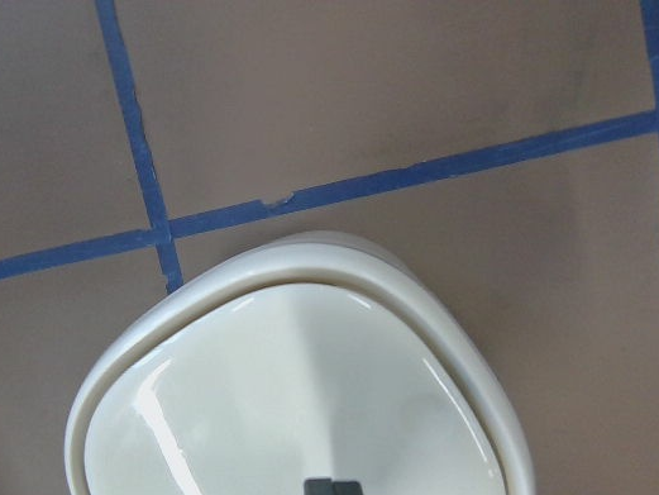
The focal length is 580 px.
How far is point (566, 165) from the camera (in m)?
0.269
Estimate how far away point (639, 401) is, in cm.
28.6
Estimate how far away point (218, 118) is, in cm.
28.2
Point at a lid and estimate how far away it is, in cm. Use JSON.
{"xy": [301, 380], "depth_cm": 16.5}
